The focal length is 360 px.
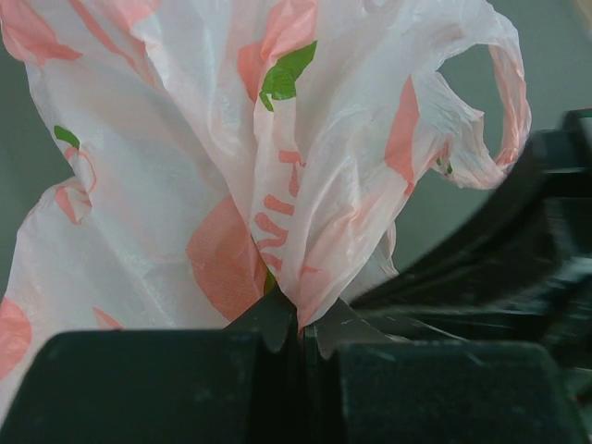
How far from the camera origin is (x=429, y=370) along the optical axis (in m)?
0.03

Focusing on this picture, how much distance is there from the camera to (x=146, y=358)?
0.03 m

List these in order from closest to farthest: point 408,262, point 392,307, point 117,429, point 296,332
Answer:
1. point 117,429
2. point 296,332
3. point 392,307
4. point 408,262

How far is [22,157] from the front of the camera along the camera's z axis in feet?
0.82

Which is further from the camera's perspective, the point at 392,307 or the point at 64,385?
the point at 392,307

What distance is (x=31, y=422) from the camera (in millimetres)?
30

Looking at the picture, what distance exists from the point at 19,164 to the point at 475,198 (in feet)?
1.29

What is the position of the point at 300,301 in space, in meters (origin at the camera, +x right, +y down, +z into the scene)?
(0.000, 0.021, 0.099)

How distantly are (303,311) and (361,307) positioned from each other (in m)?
0.08

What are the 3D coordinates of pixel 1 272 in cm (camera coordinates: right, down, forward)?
(-19.4, 3.2, 23.2)

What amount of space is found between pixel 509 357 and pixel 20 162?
31.1 cm

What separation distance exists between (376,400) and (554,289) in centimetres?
9.5

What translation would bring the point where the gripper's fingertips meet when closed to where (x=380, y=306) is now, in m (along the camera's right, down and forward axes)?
(0.035, 0.018, 0.012)

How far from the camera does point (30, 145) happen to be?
0.26 meters

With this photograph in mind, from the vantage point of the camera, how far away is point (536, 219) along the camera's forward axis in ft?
0.34

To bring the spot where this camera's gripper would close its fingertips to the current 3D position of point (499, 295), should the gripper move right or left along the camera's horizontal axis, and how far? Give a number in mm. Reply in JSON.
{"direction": "right", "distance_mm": 62}

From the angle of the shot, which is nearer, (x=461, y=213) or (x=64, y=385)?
(x=64, y=385)

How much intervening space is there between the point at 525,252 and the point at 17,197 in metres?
0.30

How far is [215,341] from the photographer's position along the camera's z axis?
3.4cm

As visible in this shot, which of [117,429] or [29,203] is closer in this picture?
[117,429]

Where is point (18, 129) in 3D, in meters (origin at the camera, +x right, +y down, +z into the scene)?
(-0.202, -0.067, 0.256)

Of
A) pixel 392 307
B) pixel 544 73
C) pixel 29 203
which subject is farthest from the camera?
pixel 544 73

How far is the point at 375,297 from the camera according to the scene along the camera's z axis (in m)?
0.17

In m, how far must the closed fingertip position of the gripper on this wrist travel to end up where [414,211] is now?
0.22

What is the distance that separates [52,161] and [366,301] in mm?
241

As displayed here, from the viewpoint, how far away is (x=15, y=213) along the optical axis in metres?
0.24

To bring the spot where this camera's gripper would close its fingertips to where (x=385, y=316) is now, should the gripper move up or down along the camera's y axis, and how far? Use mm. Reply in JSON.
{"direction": "down", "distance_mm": 22}
